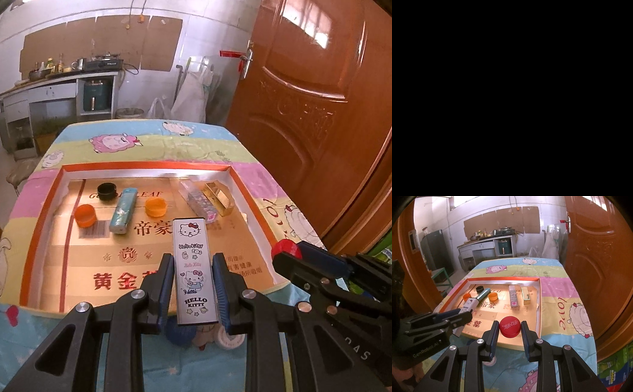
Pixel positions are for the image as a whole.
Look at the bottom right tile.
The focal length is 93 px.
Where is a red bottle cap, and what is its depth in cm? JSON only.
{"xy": [510, 328], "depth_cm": 11.7}
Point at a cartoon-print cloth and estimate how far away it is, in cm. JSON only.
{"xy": [558, 289], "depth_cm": 29.5}
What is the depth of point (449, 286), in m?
1.478
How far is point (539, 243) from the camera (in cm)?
163.9
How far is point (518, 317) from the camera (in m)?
0.230
